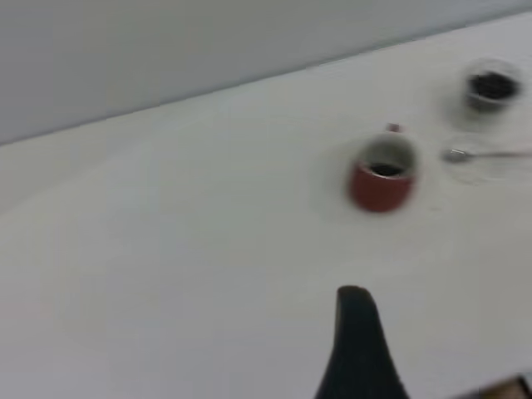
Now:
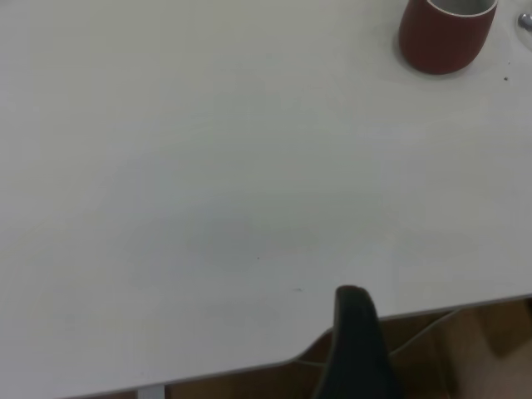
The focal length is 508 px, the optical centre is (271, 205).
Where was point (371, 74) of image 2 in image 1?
[328, 219]
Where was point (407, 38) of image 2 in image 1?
[352, 190]
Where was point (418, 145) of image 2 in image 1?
[374, 275]
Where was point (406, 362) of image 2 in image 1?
out of view
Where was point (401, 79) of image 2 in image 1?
[352, 220]
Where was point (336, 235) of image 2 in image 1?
hidden
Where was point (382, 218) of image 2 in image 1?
hidden
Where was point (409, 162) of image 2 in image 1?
[369, 291]
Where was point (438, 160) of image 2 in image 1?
[391, 286]
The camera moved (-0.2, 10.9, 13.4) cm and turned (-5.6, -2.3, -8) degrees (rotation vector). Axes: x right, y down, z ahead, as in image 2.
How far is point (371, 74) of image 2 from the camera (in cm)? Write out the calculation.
Match in image 1: (328, 219)
Lens distortion: small
Corrected for the turn = (328, 219) rotated by (5.6, 2.3, 8) degrees = (350, 179)
Disparity in y = 179 - 74 = 105 px
Pixels from centre = 179 - 205 = -26 px
Depth = (focal length · move down - pixels from centre · move ahead) / disparity = (508 · 10.9 - (-26) · 13.4) / 105 = (5537.2 - (-348.4)) / 105 = 5885.6 / 105 = 56.1 cm
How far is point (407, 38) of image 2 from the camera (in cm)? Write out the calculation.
Match in image 1: (352, 190)
Lens distortion: small
Corrected for the turn = (352, 190) rotated by (5.6, 2.3, 8) degrees = (378, 153)
Disparity in y = 153 - 38 = 115 px
Pixels from centre = 153 - 205 = -52 px
Depth = (focal length · move down - pixels from centre · move ahead) / disparity = (508 · 10.9 - (-52) · 13.4) / 115 = (5537.2 - (-696.8)) / 115 = 6234 / 115 = 54.2 cm
